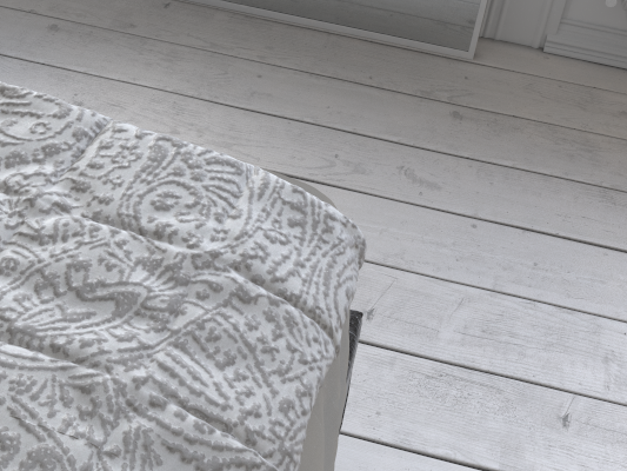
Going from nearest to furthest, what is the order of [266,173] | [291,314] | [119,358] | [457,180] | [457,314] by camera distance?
[119,358], [291,314], [266,173], [457,314], [457,180]

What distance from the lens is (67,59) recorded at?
2.04 metres

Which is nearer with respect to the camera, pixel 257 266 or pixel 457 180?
pixel 257 266

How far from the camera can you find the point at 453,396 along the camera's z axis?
152cm

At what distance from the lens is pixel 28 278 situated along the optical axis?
2.50ft

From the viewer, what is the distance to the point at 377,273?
169cm

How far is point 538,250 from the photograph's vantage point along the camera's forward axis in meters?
1.78

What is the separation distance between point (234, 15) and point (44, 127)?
1.41 m

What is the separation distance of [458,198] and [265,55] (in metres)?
0.54

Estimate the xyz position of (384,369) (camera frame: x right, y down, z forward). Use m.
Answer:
(0.10, 0.19, 1.54)

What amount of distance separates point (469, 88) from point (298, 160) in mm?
461

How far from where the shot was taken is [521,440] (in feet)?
4.82

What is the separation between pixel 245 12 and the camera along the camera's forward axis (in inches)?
89.0

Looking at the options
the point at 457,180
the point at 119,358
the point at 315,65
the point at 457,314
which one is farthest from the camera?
the point at 315,65

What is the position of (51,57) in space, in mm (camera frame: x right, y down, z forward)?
(-521, -353, 2038)

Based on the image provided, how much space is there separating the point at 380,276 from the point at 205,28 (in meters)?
0.79

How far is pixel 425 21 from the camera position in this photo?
219cm

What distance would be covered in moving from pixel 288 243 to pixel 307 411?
0.16 metres

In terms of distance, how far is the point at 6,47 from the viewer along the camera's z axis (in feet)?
6.71

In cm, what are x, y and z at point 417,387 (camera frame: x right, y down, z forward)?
(15, 22, 152)

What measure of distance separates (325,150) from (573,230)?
46 centimetres

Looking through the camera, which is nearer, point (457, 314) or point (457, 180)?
point (457, 314)
